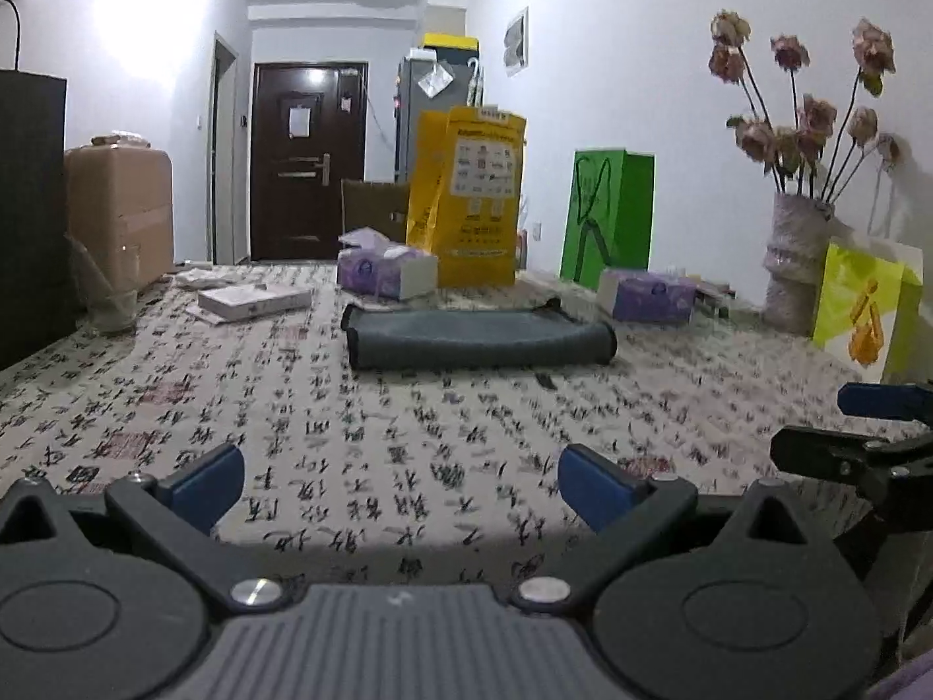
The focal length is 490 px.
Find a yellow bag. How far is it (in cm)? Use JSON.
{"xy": [465, 186], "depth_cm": 78.1}
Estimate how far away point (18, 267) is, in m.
0.42
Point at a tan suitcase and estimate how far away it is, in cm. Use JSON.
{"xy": [121, 183], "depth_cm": 57.8}
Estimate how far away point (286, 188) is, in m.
4.82
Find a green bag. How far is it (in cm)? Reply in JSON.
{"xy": [611, 186], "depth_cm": 82.1}
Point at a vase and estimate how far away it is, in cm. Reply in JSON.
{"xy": [799, 243], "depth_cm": 62.4}
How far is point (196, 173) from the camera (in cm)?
326.8
